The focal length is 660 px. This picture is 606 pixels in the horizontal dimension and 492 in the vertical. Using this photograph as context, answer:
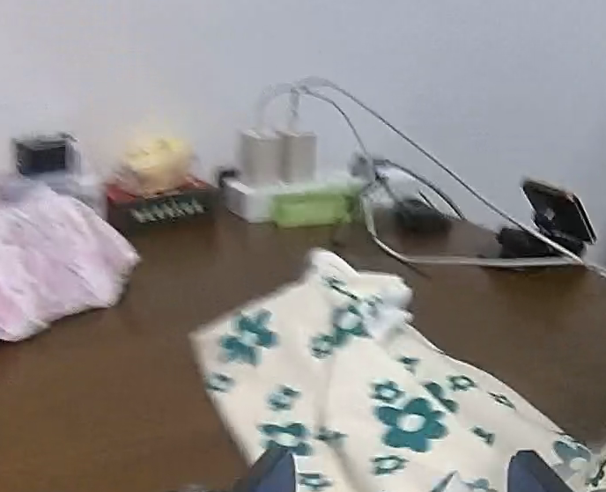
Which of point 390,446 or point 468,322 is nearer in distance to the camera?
point 390,446

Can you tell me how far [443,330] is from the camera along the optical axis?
42.4cm

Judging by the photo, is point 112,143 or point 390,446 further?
point 112,143

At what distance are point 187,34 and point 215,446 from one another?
52.3 centimetres

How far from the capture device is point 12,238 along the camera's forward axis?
0.431 m

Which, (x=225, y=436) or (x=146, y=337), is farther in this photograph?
(x=146, y=337)

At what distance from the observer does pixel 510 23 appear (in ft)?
2.962

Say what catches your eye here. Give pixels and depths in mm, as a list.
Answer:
- garment (369,422): 273 mm

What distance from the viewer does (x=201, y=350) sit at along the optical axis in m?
0.388

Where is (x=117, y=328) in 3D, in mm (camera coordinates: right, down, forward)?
(-125, 53, 423)

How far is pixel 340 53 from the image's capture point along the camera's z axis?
0.791m

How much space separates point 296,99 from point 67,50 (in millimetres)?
282

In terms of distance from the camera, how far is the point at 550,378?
0.362 meters

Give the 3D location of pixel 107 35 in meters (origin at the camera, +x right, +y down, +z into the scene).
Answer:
(-0.214, -0.226, 0.654)

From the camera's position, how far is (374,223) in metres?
0.659

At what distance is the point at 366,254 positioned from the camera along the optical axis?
0.573 metres

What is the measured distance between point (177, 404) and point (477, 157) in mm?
719

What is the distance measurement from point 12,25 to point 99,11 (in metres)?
0.095
